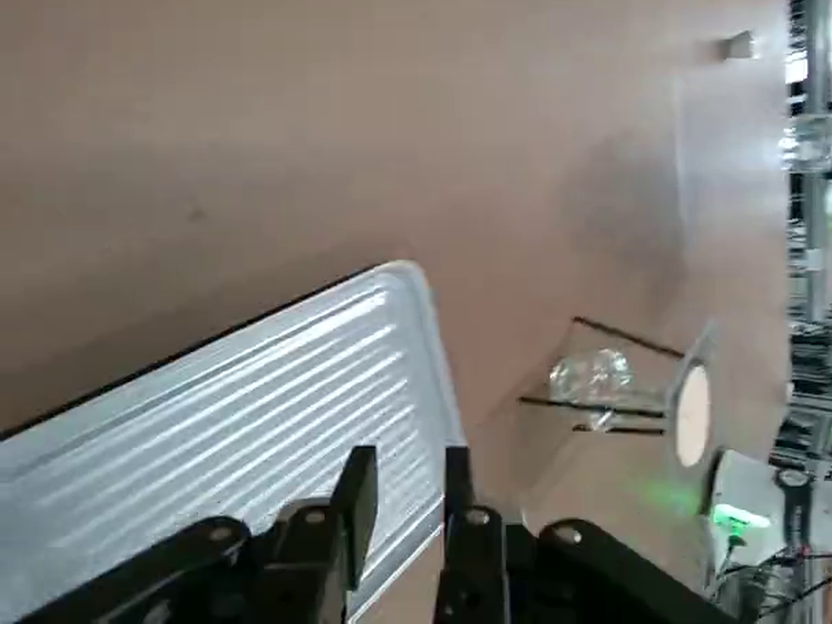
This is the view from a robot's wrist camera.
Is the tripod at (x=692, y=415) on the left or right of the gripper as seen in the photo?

right

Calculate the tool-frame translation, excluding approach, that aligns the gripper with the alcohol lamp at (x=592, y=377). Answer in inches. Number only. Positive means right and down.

[5.7, 2.6]

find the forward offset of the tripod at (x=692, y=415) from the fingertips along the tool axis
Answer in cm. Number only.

32.0

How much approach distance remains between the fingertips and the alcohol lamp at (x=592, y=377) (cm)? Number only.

34.6

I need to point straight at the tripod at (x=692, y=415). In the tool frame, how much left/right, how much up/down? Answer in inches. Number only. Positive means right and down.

[9.0, 3.7]

